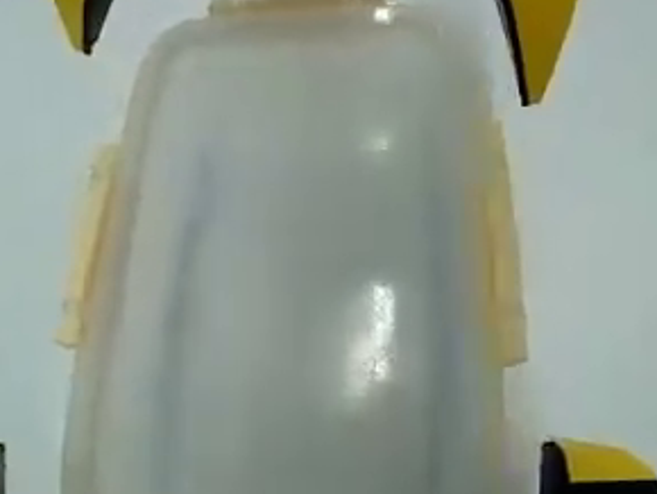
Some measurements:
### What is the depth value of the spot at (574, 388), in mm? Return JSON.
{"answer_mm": 163}

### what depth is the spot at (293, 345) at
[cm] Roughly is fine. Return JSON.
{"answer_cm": 18}

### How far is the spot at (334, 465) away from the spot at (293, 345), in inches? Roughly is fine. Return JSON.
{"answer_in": 2}

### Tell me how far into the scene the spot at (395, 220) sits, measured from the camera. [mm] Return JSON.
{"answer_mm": 191}

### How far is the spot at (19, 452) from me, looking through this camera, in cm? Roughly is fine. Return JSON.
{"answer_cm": 17}

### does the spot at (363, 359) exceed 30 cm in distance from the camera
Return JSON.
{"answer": false}

